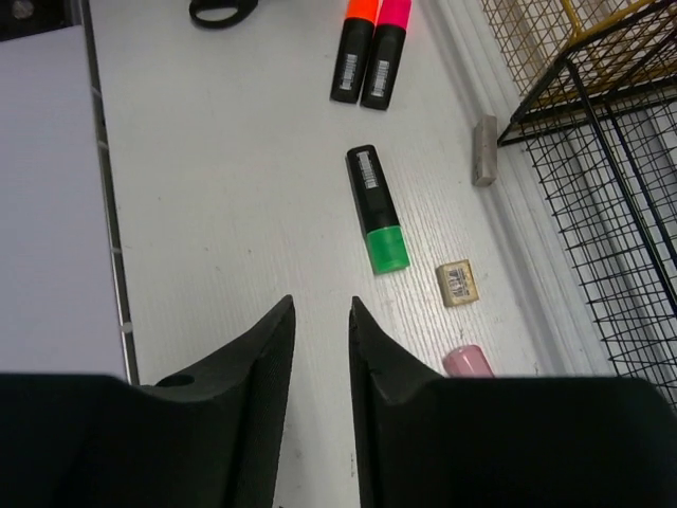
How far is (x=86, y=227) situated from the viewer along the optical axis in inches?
13.30

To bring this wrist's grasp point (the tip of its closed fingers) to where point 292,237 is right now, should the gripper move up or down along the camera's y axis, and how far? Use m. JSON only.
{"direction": "up", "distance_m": 0.035}

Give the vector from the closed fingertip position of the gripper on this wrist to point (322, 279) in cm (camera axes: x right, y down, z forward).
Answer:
(-0.7, -0.1, 17.7)

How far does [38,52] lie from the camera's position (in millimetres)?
372

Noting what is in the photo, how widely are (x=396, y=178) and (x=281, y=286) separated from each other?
0.421 feet

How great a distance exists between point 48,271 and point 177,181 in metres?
0.125

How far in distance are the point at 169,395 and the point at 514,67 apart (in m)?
0.397

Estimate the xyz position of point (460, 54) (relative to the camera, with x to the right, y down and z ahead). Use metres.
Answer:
(0.108, -0.182, 0.365)

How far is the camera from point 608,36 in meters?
0.237

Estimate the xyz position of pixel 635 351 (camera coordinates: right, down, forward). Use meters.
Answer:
(0.224, 0.069, 0.309)

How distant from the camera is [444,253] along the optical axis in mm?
329

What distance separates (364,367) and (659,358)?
0.327 metres

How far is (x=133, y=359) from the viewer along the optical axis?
31.9 centimetres

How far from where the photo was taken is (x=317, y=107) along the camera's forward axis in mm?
357

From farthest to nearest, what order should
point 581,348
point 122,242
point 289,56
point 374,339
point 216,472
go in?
point 289,56, point 122,242, point 581,348, point 374,339, point 216,472

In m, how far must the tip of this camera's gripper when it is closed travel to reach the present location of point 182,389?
0.084

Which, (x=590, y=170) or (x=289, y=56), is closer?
(x=590, y=170)

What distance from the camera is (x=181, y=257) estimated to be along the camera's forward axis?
333 millimetres

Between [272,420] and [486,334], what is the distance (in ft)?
0.816

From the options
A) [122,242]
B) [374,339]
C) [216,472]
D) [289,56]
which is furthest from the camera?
[289,56]

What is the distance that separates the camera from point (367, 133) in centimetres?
35.1

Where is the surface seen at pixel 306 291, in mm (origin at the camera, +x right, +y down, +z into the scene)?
(-25, 24, 325)

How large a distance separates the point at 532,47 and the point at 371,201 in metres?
0.210

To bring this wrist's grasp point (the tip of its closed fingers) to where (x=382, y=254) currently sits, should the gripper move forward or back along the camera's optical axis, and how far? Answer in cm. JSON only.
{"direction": "forward", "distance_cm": 16.6}

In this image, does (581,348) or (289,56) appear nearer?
(581,348)

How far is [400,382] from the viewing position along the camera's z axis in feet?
0.249
